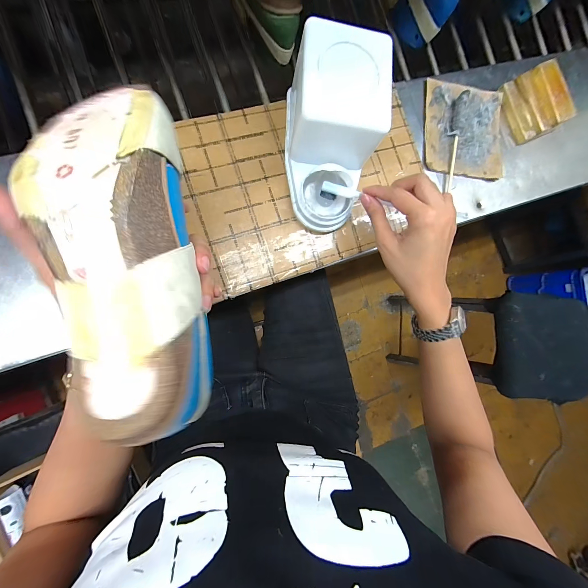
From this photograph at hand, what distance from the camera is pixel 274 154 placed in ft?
1.134

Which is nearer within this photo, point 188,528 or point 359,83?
point 188,528

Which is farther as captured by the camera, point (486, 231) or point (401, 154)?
point (486, 231)

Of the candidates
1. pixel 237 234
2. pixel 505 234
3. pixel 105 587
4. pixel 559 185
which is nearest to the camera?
pixel 105 587

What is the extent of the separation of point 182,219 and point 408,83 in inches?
17.22

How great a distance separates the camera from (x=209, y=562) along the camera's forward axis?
14.5cm

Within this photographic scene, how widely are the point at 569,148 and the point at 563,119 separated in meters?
0.073

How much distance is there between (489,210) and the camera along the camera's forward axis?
0.406 m

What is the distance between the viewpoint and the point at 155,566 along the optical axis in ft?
0.464

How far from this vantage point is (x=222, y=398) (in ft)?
1.282

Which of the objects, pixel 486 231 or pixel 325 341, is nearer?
pixel 325 341

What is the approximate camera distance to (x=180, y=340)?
0.140m

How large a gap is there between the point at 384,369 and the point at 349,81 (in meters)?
1.162

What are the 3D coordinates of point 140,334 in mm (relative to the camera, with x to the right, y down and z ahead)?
(-80, 21, 133)

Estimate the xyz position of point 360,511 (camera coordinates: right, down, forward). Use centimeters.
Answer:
(4.9, 16.1, 18.9)

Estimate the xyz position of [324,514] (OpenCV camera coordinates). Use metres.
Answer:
(0.022, 0.156, 0.181)

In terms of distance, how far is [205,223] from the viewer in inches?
12.73

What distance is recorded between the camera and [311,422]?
1.250 feet

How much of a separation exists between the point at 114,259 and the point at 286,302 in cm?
31.3

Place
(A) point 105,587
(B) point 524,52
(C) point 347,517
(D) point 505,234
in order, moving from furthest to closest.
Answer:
(D) point 505,234, (B) point 524,52, (C) point 347,517, (A) point 105,587

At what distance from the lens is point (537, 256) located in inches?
53.70

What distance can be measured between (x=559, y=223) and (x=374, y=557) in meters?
1.670

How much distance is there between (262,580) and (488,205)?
1.697 feet
